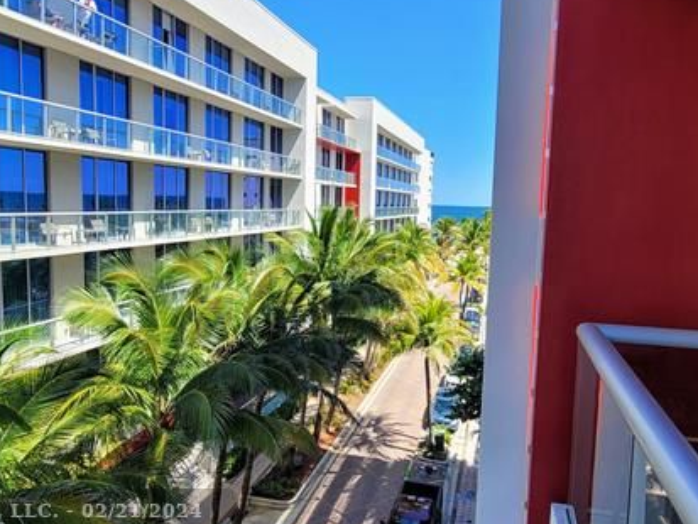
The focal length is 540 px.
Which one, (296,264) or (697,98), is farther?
(296,264)

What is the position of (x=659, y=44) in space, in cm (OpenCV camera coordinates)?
(168, -117, 283)

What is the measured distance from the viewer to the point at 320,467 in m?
14.5

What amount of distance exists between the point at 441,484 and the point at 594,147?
38.5 ft

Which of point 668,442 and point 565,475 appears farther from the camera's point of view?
point 565,475

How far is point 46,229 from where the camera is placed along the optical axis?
12.4 meters

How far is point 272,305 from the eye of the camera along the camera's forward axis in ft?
39.7

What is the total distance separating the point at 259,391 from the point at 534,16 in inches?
261

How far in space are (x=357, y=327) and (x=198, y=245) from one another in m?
7.04

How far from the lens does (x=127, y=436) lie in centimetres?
688

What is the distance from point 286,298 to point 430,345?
19.1ft

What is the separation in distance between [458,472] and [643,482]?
47.0 feet

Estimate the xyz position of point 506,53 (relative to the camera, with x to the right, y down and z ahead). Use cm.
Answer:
(109, -144, 364)

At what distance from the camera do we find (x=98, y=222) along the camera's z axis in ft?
45.4

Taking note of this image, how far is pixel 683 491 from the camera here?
0.97 metres

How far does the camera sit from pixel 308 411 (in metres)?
18.2

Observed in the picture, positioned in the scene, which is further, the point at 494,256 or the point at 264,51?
the point at 264,51

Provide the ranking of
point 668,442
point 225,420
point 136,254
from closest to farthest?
point 668,442 < point 225,420 < point 136,254

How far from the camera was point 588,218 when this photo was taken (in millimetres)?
2948

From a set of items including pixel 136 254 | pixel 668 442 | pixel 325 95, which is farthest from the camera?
pixel 325 95

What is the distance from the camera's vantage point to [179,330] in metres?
8.27

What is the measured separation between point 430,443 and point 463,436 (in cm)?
224

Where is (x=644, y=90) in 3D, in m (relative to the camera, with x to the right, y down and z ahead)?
(1.62, -0.94, 2.86)
